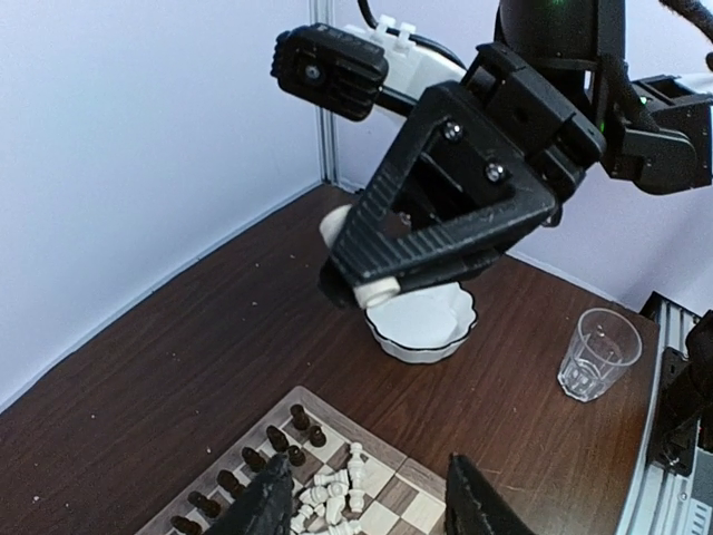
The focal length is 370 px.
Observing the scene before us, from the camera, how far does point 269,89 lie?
24.06 inches

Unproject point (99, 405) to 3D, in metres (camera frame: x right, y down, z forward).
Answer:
(-0.347, 0.164, 0.385)

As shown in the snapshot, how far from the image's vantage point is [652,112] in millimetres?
148

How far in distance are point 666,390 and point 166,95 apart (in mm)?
816

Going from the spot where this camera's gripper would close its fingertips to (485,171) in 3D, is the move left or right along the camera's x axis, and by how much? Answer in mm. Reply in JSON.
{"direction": "right", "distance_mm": 40}

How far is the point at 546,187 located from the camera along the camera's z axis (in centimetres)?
11.9

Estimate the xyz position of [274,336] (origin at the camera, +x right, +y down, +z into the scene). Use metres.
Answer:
(-0.121, 0.075, 0.480)

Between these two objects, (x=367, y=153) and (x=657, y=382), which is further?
(x=367, y=153)

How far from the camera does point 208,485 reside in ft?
1.00

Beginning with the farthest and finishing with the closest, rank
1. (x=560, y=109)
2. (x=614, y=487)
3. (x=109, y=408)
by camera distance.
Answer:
(x=109, y=408)
(x=614, y=487)
(x=560, y=109)

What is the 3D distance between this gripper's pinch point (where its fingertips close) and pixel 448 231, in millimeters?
73

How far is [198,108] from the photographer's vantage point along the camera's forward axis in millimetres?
517

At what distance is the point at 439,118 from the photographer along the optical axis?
0.400ft

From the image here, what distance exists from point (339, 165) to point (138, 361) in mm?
582

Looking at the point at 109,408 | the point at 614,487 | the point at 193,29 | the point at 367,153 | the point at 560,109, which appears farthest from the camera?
the point at 367,153

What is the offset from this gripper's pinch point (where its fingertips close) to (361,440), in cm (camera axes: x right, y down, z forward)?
(-0.6, 10.6, 25.4)

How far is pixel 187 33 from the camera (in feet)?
1.44

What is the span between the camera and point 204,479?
12.19 inches

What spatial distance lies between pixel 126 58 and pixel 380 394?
55.7 cm

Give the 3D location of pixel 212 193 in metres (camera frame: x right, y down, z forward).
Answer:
(-0.269, -0.149, 0.607)

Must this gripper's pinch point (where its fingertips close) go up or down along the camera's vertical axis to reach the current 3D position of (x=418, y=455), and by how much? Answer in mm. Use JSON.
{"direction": "down", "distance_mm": 130}

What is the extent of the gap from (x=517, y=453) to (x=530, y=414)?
54 millimetres

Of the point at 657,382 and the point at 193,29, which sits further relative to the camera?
the point at 193,29

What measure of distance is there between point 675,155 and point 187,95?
601mm

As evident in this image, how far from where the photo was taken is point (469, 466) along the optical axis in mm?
83

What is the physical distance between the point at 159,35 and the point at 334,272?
53.2 centimetres

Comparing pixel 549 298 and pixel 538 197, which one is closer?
pixel 538 197
